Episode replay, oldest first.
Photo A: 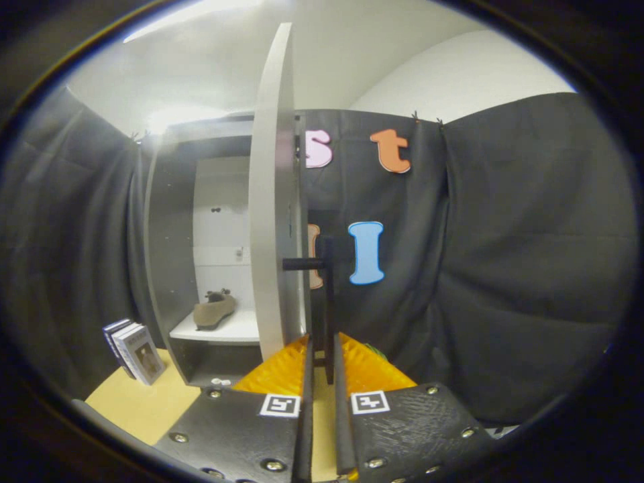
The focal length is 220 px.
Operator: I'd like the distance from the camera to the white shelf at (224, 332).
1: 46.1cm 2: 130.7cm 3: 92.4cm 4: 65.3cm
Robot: 1
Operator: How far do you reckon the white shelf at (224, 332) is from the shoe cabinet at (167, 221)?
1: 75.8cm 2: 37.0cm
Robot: 2
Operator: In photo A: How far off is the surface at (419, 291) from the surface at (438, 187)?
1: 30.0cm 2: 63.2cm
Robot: 2
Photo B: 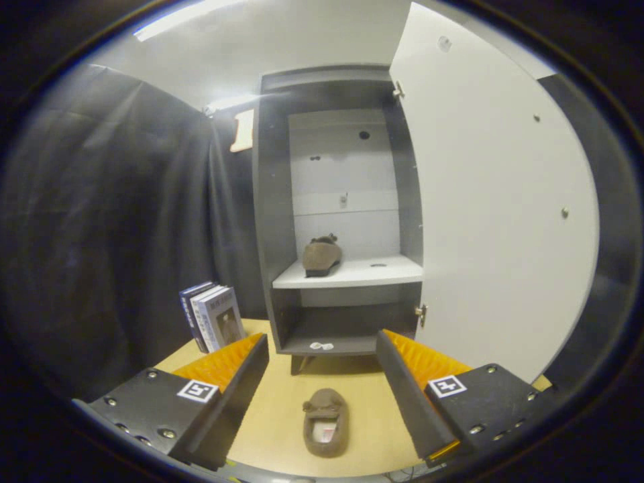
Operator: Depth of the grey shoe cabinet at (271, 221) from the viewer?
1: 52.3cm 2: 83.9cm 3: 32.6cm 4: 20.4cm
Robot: 1
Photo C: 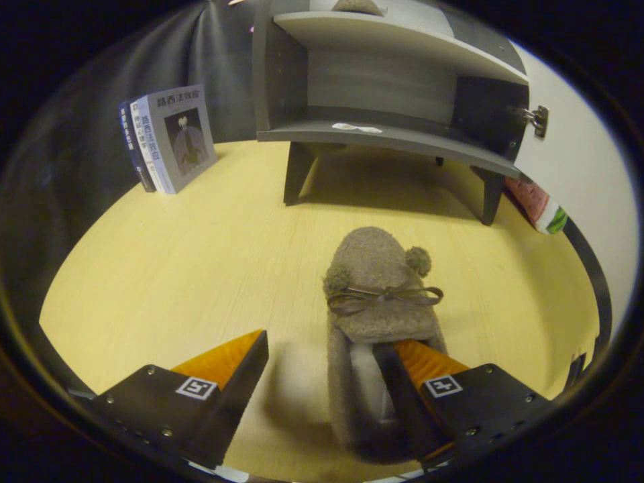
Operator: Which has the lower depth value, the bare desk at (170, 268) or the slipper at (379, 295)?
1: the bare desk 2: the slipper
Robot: 2
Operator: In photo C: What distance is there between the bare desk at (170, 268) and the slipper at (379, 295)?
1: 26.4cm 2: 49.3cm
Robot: 1
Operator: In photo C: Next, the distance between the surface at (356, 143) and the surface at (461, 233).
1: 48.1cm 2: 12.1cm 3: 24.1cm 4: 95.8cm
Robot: 3
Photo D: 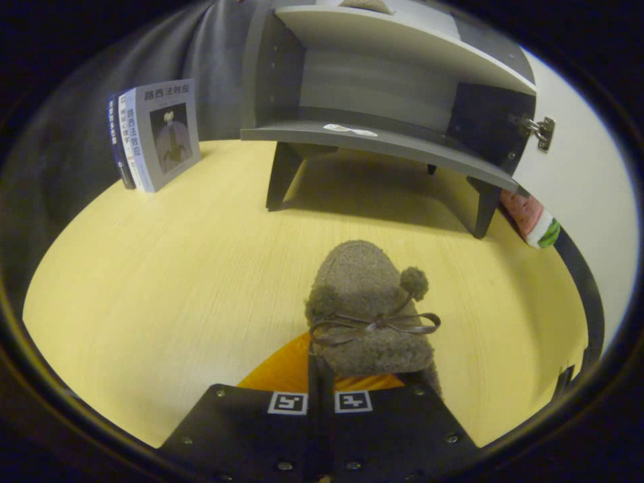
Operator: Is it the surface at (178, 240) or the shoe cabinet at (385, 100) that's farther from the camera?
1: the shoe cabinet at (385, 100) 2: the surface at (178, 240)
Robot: 1
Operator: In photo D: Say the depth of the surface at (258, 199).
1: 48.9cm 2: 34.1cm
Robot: 2
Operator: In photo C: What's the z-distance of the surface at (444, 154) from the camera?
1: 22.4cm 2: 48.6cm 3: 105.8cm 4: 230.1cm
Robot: 1
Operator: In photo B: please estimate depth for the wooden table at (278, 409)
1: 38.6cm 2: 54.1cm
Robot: 1
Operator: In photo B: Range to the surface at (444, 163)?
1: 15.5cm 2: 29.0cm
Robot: 2
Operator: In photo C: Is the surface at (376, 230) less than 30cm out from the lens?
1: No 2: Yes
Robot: 2
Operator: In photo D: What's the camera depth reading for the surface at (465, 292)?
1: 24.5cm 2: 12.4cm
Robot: 1
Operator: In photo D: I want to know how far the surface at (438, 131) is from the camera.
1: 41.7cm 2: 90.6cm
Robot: 1
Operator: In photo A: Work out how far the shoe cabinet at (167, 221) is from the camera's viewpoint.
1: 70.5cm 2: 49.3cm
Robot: 2
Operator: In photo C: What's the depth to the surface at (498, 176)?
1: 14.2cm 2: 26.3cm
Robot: 2
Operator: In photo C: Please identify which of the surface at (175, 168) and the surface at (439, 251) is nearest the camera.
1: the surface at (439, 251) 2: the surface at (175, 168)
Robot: 1
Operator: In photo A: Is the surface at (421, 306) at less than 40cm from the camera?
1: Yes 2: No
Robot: 2
